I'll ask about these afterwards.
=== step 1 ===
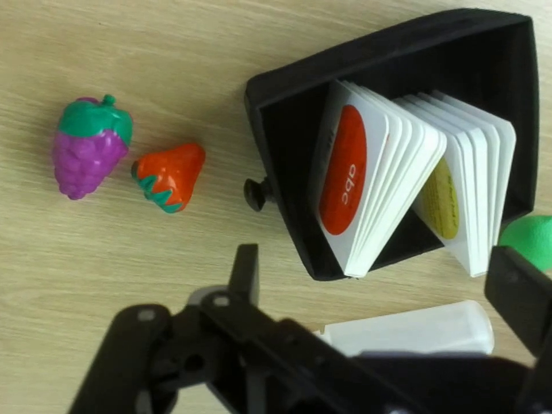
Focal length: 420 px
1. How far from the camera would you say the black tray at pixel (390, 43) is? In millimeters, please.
248 millimeters.
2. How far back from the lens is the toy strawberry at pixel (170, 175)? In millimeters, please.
282 millimeters.
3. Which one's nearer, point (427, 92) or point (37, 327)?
Point (427, 92).
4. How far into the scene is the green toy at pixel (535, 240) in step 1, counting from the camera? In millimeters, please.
344 millimeters.
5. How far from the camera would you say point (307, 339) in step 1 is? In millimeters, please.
91 millimeters.
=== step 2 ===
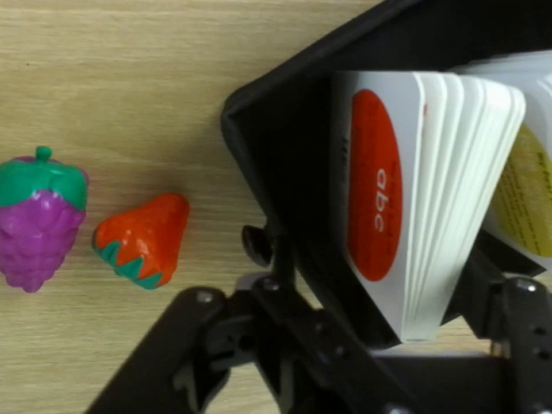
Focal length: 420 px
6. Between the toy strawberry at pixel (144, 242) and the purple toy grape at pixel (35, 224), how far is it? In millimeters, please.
47 millimeters.
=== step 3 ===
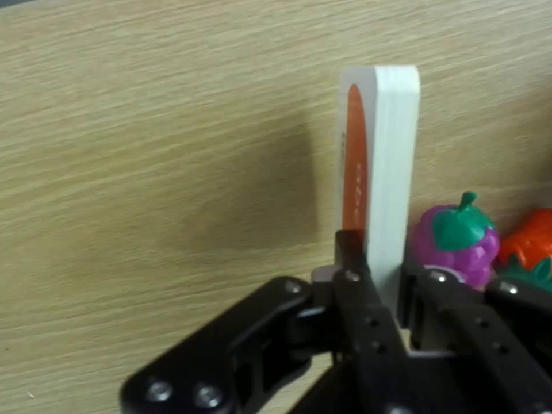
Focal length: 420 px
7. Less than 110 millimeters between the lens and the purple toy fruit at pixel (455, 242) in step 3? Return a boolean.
False
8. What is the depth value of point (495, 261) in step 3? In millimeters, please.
250 millimeters.
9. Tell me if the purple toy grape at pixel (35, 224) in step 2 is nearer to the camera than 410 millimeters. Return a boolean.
True
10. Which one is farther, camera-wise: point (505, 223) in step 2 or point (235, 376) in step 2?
Point (235, 376) in step 2.
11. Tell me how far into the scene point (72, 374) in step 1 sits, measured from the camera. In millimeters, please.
408 millimeters.
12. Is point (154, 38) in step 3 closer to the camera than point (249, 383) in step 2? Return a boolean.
True
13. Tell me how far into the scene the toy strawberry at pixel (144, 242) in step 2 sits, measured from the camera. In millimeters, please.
208 millimeters.
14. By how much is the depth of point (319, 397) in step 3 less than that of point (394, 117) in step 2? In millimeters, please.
57 millimeters.
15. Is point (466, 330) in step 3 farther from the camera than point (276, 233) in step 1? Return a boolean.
False
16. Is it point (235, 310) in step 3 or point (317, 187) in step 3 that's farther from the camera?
Point (317, 187) in step 3.
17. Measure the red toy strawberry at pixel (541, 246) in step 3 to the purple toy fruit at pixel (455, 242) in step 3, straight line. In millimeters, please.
55 millimeters.
